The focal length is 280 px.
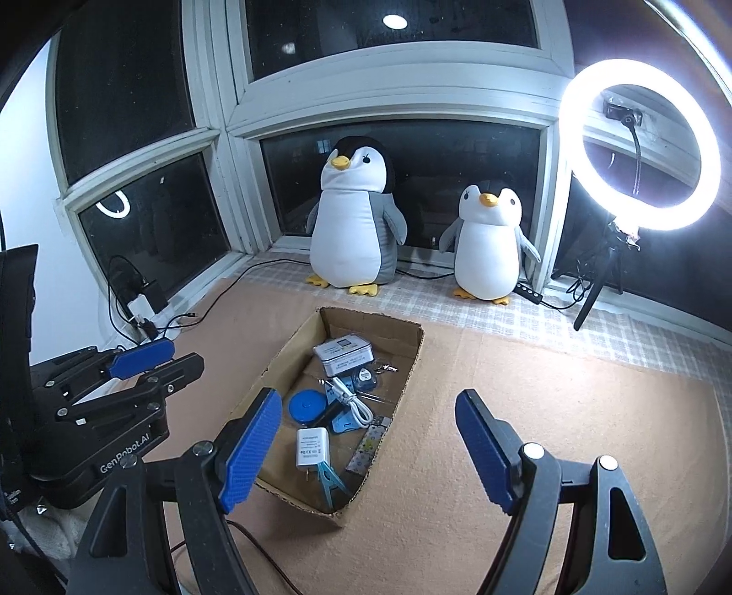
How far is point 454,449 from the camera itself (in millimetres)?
295

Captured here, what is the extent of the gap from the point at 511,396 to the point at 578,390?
0.371 feet

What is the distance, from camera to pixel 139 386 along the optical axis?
11.3cm

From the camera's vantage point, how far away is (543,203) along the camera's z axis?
0.400 m

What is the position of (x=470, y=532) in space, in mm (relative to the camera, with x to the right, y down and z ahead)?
(107, 222, 215)

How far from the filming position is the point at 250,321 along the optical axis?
0.518 m

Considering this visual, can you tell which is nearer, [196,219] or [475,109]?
[475,109]

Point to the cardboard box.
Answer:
(410,359)

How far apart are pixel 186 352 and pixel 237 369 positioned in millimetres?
146

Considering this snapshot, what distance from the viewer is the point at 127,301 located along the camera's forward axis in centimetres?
43.4

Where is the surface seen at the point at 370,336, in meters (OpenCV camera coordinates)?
(0.004, 0.027, 0.416)

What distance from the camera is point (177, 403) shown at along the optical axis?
375 mm

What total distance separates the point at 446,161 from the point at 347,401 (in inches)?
17.93

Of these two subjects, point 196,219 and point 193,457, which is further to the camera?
point 196,219

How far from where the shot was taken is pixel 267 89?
427mm

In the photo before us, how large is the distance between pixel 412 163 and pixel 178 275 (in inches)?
23.97

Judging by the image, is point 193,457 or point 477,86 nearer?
point 193,457

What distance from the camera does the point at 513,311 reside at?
1.514 ft
